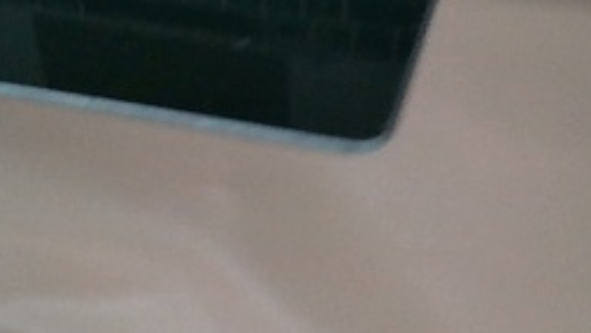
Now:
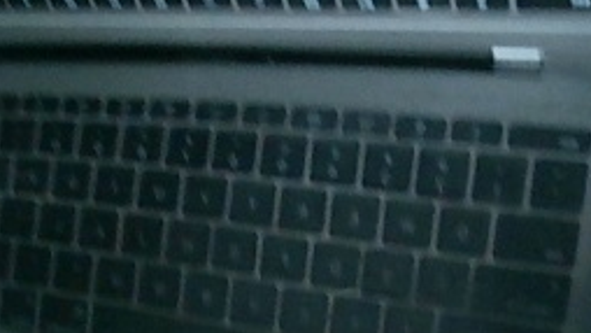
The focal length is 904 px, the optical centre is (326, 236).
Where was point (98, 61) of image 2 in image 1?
out of view
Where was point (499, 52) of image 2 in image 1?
out of view
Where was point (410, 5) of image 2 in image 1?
out of view
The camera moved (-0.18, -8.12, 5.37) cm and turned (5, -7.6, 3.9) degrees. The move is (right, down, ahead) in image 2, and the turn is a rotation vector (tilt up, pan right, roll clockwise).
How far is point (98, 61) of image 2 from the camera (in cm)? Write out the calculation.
Match in image 1: out of view, so can't triangulate
Estimated depth ≈ 33.8 cm
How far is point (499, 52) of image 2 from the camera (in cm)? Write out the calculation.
Match in image 1: out of view, so can't triangulate
Estimated depth ≈ 29.1 cm
